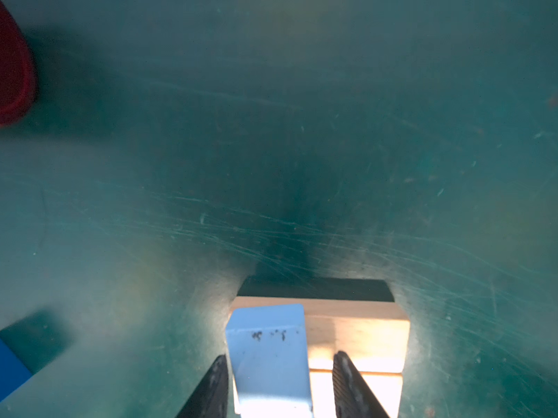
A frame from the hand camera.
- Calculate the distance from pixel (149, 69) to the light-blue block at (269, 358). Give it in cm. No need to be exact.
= 11
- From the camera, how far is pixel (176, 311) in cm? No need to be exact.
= 11
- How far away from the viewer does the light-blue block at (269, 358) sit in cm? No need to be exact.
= 8
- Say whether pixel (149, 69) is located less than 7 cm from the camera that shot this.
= no
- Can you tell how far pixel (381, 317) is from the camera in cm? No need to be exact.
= 9
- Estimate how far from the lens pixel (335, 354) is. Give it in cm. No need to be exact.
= 9
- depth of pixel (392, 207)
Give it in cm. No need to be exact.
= 10
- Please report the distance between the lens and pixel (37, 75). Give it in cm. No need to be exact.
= 10
